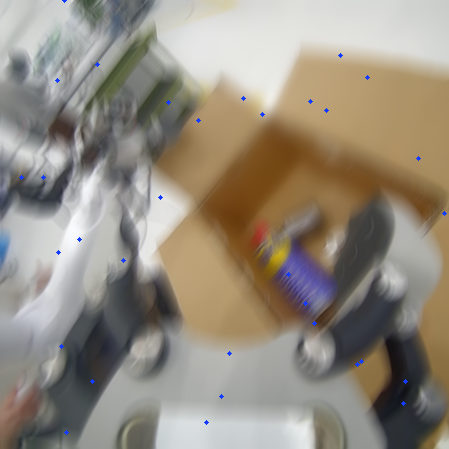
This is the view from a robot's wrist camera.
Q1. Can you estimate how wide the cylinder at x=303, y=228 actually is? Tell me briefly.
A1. 7.8 centimeters or so.

